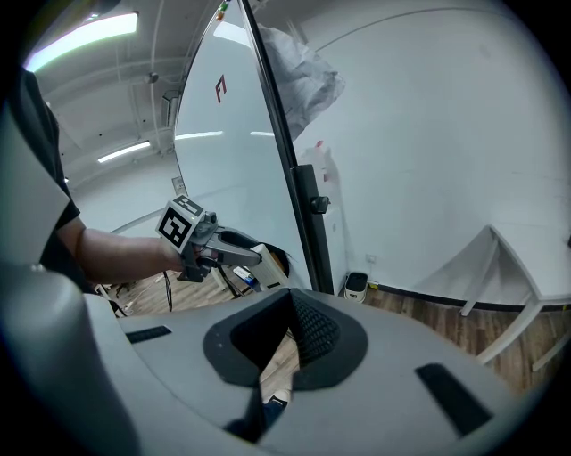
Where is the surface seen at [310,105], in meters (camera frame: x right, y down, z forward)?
(0.031, -0.172, 0.154)

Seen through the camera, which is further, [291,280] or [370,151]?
[370,151]

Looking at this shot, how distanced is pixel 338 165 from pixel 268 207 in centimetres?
90.0

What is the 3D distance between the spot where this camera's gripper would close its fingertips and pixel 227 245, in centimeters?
16.0

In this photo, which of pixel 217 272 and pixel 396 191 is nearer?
pixel 396 191

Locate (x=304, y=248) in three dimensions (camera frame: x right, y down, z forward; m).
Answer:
(0.028, 0.038, 0.222)

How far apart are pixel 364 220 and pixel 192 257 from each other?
42.73 inches

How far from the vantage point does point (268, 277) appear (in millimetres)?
266

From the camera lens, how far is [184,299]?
1572 millimetres

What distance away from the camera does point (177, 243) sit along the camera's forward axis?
0.185 meters

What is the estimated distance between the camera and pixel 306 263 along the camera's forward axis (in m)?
0.243

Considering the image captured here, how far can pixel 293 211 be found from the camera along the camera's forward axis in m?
0.221

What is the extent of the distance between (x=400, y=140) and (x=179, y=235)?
42.66 inches

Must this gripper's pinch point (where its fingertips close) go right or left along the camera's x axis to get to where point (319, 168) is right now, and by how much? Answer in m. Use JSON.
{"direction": "right", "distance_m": 0.242}

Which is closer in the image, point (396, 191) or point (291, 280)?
point (291, 280)

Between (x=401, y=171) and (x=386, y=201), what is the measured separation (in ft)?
0.735

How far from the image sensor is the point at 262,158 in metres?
0.217

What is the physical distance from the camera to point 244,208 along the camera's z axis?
1.092 ft

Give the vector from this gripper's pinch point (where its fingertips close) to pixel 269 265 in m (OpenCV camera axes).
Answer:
(-0.029, 0.027, 0.149)

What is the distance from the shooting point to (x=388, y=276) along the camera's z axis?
3.206ft

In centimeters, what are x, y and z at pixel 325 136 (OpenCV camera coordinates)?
(28.4, -68.2, 90.7)

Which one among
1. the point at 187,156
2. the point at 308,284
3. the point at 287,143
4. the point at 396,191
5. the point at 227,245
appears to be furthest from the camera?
the point at 396,191

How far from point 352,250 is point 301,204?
114.9 cm

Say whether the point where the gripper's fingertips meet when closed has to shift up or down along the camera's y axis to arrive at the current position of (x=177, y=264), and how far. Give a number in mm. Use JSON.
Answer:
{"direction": "down", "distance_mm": 23}

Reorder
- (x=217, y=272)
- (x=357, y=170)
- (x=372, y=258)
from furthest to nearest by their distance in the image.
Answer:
1. (x=217, y=272)
2. (x=372, y=258)
3. (x=357, y=170)

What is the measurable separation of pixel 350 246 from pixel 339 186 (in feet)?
1.774

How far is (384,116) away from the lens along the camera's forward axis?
58.5 cm
